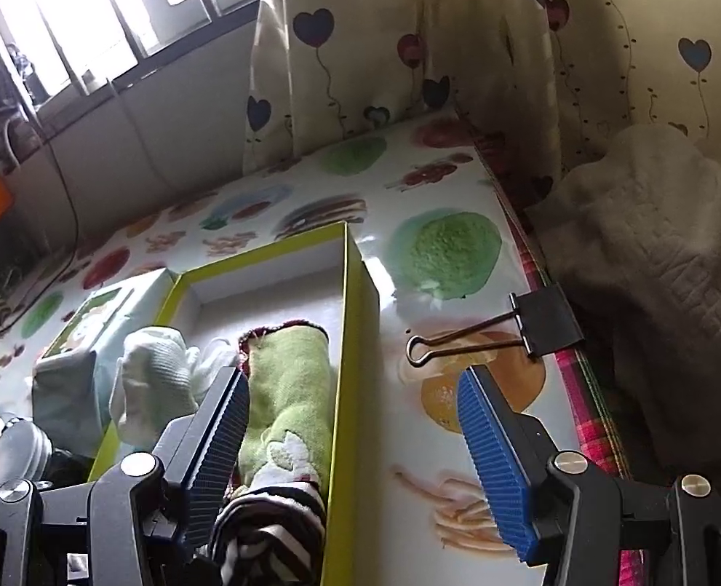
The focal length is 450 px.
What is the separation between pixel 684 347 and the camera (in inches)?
12.96

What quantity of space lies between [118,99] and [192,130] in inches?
5.70

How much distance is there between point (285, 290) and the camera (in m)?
0.339

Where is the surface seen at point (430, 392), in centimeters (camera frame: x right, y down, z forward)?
(3.6, 5.2, 22.7)

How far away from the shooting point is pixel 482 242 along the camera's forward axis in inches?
11.93

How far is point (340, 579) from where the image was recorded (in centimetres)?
14.8

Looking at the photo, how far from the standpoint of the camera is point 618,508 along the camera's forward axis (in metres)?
0.061

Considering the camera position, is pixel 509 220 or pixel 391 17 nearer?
pixel 509 220

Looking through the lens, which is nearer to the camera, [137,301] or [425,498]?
[425,498]

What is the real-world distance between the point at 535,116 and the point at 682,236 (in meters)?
0.254

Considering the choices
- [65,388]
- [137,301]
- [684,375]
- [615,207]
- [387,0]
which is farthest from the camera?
[615,207]

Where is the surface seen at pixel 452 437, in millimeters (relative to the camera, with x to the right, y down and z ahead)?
(44, 68, 201)

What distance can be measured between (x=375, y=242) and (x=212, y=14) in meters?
0.444

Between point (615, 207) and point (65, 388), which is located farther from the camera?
point (615, 207)

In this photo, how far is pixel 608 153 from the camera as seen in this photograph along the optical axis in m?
0.546

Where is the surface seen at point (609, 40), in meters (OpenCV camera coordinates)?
(0.358, -0.349, 0.488)

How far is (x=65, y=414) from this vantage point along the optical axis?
0.824 feet

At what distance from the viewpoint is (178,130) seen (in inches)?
24.38

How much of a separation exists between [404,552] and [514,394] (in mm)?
91

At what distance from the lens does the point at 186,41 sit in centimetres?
53.7

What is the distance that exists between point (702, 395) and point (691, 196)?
205 millimetres

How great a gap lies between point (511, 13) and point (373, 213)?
31.2 cm

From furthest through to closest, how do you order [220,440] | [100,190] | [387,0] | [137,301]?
[100,190] → [387,0] → [137,301] → [220,440]
